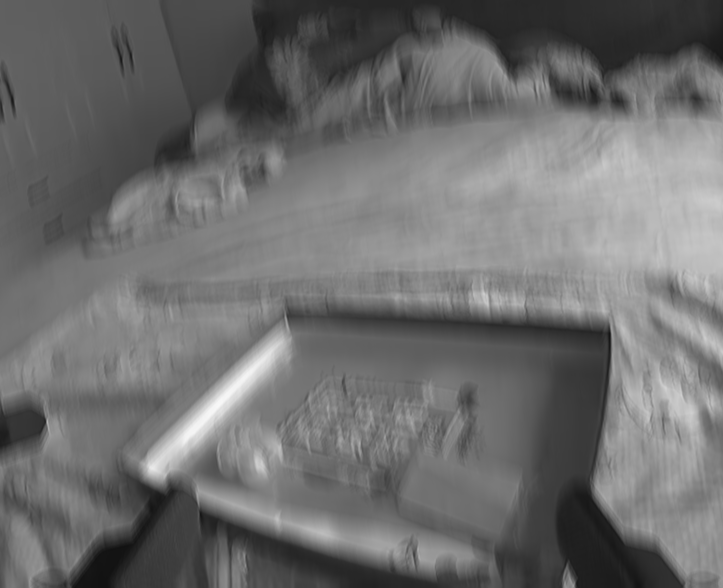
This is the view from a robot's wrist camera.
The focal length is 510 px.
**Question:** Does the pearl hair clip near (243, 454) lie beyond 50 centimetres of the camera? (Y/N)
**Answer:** N

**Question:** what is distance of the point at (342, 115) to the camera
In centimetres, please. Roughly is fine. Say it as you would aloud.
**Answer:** one hundred fifty-two centimetres

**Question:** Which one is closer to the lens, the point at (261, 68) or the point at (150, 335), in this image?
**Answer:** the point at (150, 335)

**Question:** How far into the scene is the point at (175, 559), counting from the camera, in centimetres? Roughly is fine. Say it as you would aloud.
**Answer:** ten centimetres

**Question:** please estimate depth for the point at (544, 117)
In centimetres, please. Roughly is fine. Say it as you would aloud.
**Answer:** one hundred twenty-two centimetres

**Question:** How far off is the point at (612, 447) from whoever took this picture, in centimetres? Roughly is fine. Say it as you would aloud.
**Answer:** twenty-eight centimetres

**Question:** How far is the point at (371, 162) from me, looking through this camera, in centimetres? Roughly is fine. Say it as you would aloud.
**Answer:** one hundred eleven centimetres

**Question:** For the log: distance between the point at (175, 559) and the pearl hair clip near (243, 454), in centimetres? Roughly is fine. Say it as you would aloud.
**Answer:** twenty-three centimetres

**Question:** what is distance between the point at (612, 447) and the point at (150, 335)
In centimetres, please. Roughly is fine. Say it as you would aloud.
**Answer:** fifty-two centimetres

